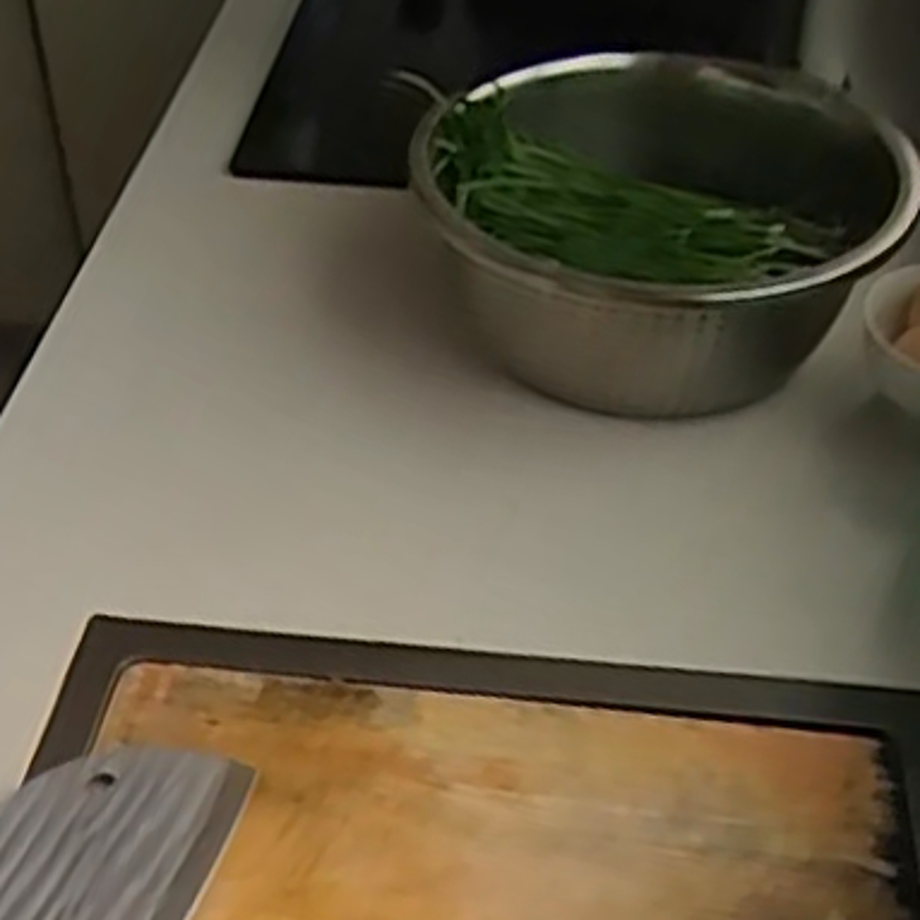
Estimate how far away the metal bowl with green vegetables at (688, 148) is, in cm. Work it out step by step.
Opposite edges: (409, 187), (919, 187)
Actual size ≈ 29.2 cm
Size in the image = 919 - 409 = 510 px
Focal length ≈ 1370 px
Depth = focal length · actual size / size in the image = 1370 · 29.2 / 510 = 78.4 cm
